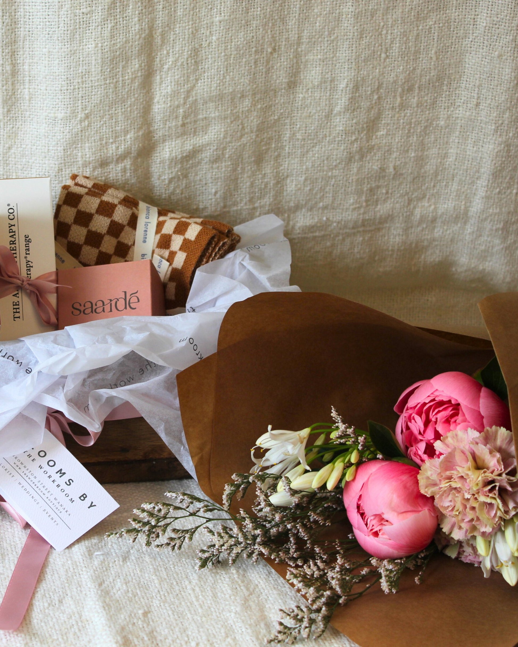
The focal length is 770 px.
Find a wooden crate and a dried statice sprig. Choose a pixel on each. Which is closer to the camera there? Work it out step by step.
Wooden crate: pixel (127, 454), depth ~ 68.0 cm
Dried statice sprig: pixel (282, 533), depth ~ 56.4 cm
Depths: 56.4 < 68.0
Answer: dried statice sprig
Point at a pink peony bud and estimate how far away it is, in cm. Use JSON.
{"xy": [445, 412], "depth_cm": 53.6}
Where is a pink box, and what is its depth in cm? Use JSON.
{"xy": [108, 292], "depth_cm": 71.1}
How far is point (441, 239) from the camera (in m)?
0.837
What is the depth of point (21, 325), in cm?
70.2
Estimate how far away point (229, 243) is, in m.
0.764
